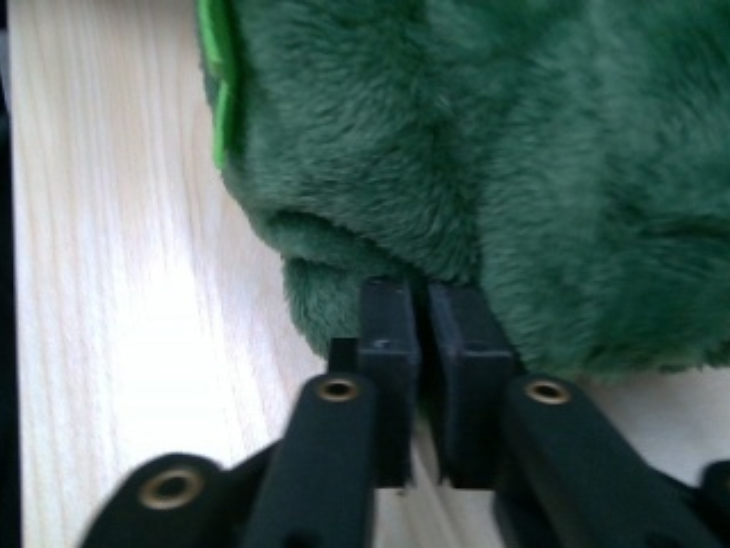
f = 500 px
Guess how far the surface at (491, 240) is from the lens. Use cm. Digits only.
8.4
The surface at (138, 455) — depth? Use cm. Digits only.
12.0
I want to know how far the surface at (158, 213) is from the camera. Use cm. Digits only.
15.5
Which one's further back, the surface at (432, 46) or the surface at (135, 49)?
surface at (135, 49)
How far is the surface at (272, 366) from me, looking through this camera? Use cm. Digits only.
12.7
